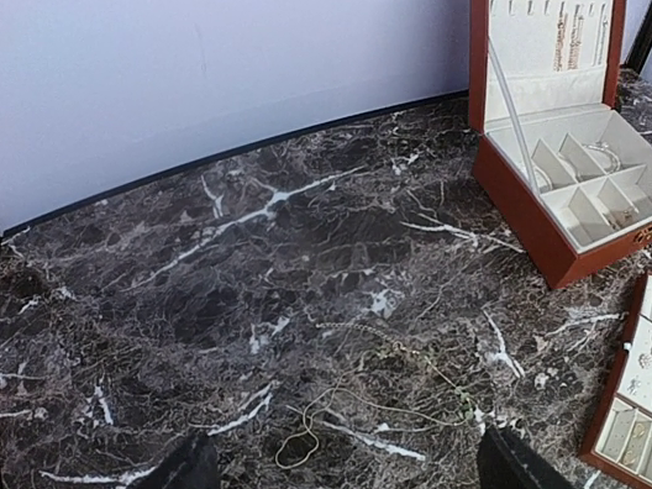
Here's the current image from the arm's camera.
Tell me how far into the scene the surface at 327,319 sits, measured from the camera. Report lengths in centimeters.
36.7
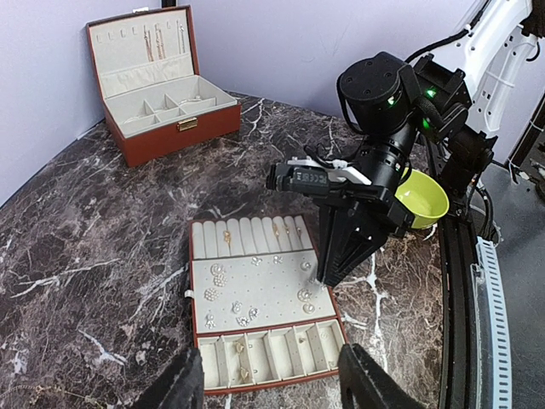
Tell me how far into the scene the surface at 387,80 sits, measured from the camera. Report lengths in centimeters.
22.6
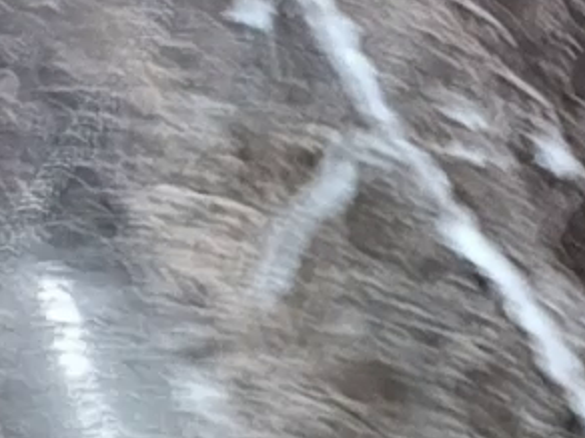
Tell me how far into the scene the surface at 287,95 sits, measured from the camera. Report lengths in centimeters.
14.0
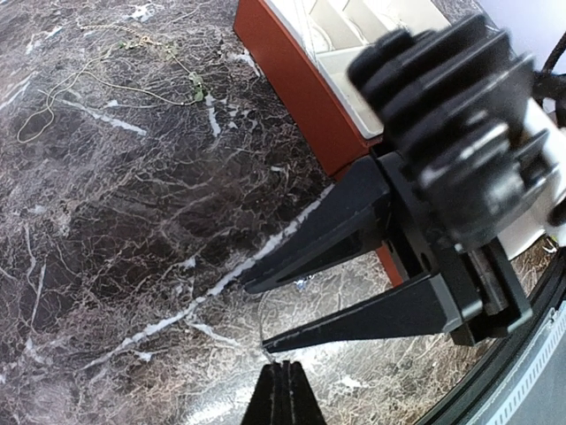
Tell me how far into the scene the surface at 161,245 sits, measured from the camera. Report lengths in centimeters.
19.4
